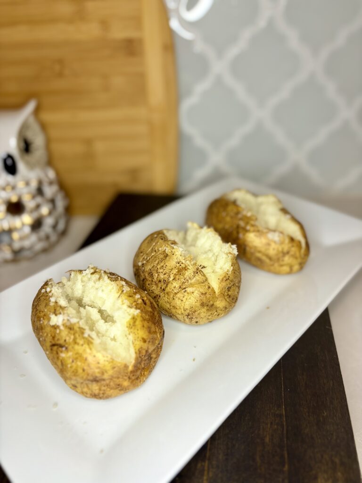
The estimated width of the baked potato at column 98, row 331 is 75 mm.
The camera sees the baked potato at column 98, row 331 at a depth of 395 mm.
